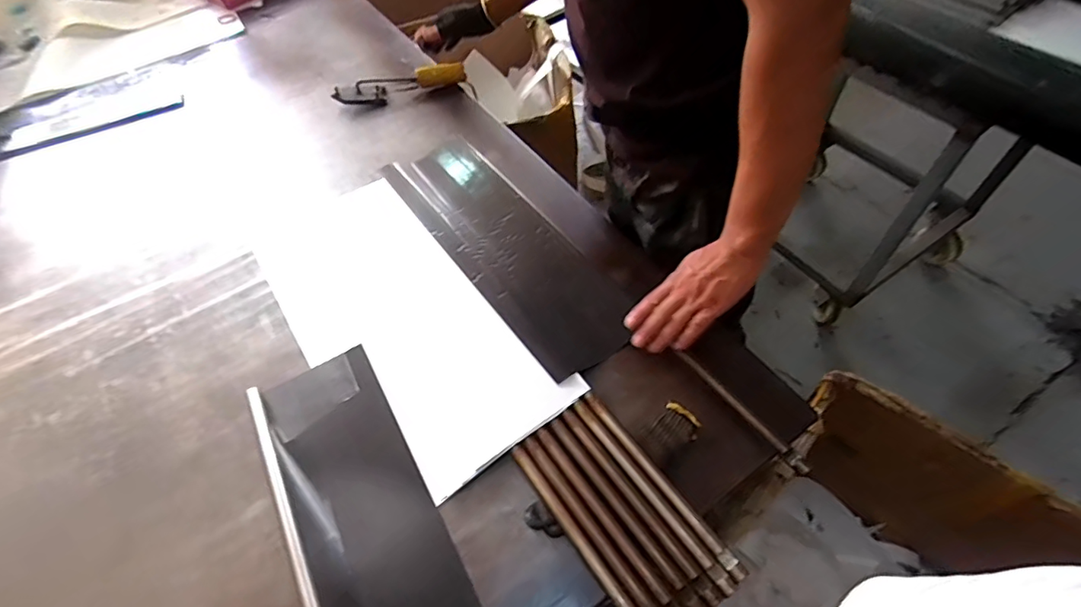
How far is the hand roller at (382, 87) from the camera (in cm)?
109.9
